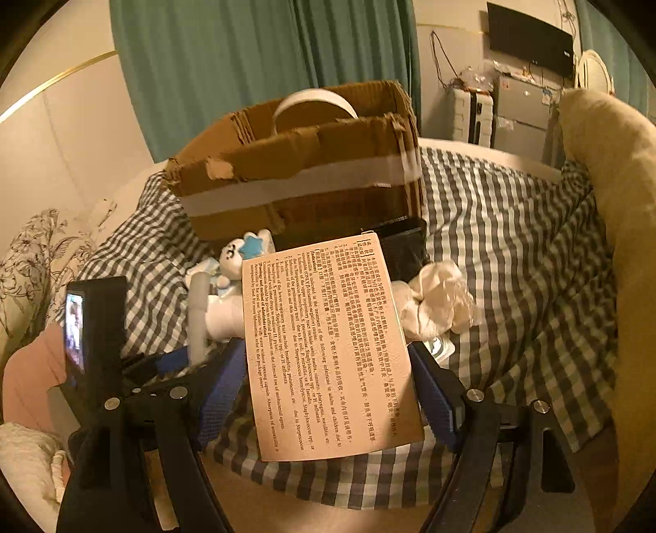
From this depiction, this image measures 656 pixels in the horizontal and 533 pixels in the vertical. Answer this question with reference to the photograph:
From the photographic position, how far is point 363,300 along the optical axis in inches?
4.18

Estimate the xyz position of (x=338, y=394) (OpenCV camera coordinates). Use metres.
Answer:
(0.005, 0.047, 0.092)

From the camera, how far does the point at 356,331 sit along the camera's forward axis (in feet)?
0.33

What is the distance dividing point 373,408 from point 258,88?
1.54 meters

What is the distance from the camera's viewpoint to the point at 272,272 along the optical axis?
0.387 feet

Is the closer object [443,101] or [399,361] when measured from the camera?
[399,361]

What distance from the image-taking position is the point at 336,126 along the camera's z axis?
0.564 feet

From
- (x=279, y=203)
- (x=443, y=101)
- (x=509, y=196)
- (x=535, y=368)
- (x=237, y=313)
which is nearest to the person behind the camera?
(x=535, y=368)

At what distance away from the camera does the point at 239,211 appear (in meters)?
0.25

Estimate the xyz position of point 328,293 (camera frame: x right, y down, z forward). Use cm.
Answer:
(0.1, 0.8, 11.0)

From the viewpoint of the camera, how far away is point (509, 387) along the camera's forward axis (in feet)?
0.45

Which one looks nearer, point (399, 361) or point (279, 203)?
point (399, 361)

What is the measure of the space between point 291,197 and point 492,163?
14.18 inches

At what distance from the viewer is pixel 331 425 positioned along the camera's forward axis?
0.09m

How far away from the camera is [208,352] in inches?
8.49

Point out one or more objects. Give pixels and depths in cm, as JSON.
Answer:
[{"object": "torn brown cardboard box", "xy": [303, 181], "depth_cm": 21.5}, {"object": "flat printed beige carton", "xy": [328, 349], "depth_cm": 10.0}]

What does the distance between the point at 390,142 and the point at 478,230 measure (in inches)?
6.16

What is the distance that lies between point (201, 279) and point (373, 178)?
0.610ft
